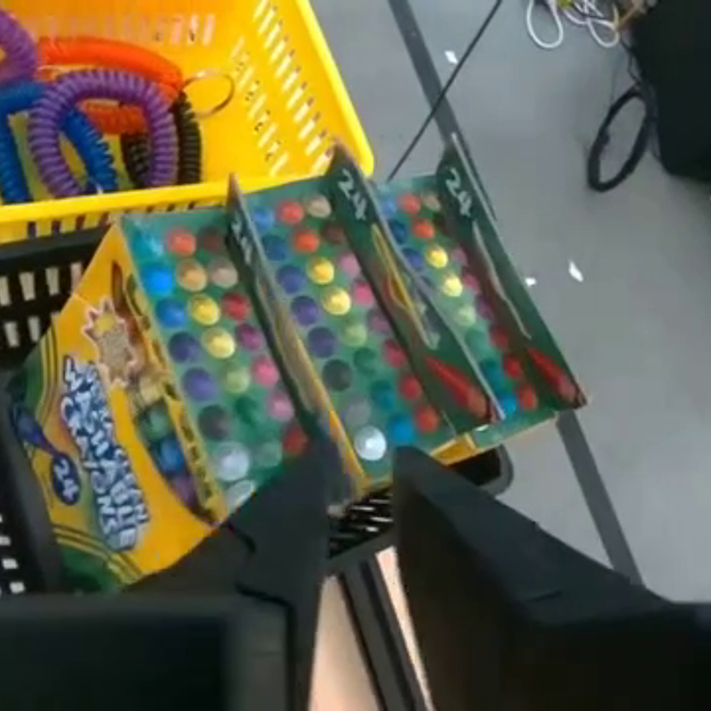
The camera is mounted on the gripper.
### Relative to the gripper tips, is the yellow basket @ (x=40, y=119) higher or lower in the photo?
Higher.

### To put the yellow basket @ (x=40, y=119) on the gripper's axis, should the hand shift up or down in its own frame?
Up.

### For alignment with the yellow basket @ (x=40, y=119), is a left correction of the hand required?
Yes.

